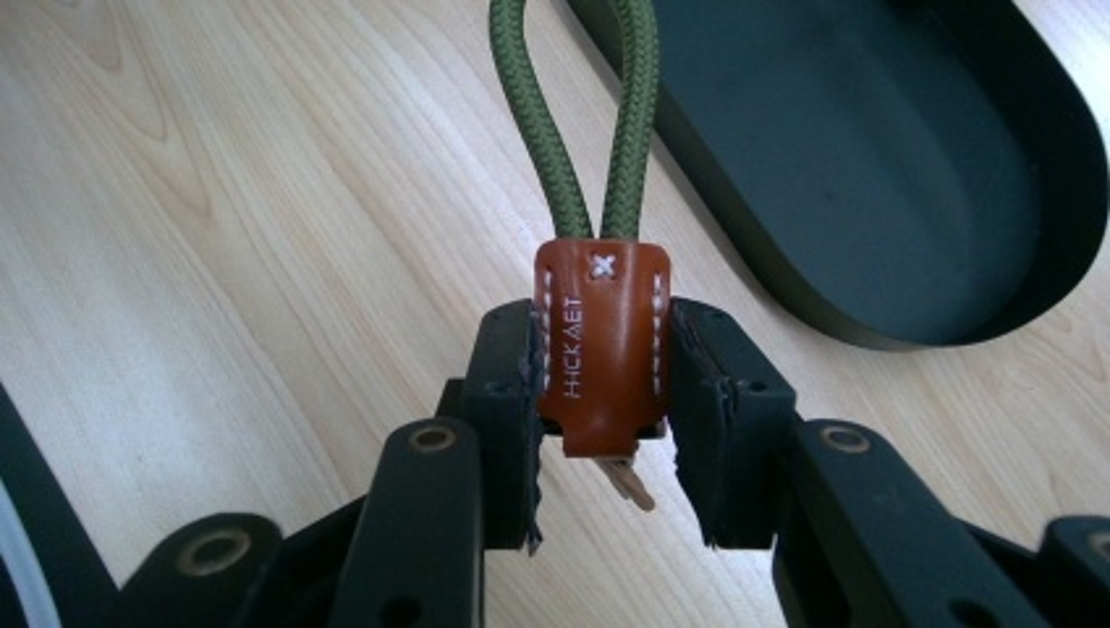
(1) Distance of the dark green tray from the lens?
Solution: 259 mm
